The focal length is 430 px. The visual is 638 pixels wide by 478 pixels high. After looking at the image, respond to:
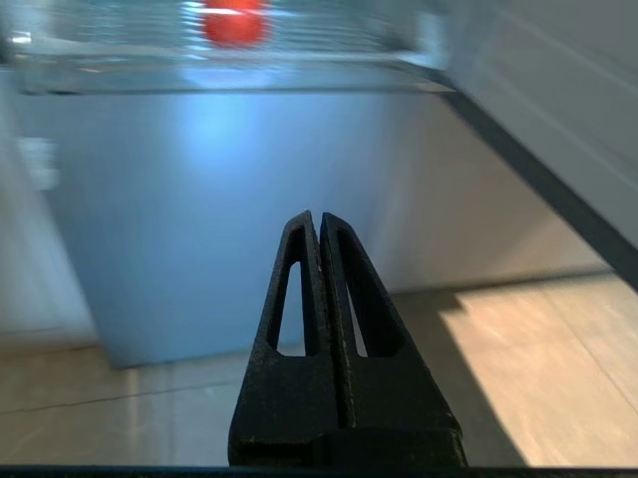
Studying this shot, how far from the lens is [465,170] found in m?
0.950

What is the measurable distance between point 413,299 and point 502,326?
0.861 ft

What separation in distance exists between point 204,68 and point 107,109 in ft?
0.797

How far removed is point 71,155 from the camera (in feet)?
1.959

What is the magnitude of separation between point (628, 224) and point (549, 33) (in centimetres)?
18.1

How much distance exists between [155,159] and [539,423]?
3.569ft

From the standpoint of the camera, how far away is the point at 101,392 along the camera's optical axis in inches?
38.92

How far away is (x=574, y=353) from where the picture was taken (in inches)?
50.69

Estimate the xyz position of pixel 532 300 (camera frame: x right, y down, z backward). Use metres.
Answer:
(0.654, 0.188, -1.404)

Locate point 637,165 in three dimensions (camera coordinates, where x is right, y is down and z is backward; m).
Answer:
(0.238, -0.055, -0.349)

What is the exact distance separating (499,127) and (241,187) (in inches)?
15.94

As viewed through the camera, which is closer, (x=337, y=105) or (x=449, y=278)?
(x=337, y=105)

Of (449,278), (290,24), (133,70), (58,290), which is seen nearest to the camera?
(133,70)

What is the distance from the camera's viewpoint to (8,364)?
0.991 m

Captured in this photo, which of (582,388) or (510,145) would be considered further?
(582,388)

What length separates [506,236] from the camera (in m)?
1.170

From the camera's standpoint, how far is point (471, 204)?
1.037 meters

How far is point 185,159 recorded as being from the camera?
65.6 cm

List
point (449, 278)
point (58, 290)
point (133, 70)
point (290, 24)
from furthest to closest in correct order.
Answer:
point (449, 278) > point (58, 290) > point (290, 24) > point (133, 70)

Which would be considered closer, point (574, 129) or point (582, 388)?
point (574, 129)

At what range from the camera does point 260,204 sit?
30.00 inches

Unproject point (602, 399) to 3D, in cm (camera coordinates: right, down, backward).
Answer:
(73.1, 41.8, -119.6)

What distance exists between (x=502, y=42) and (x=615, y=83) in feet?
0.440
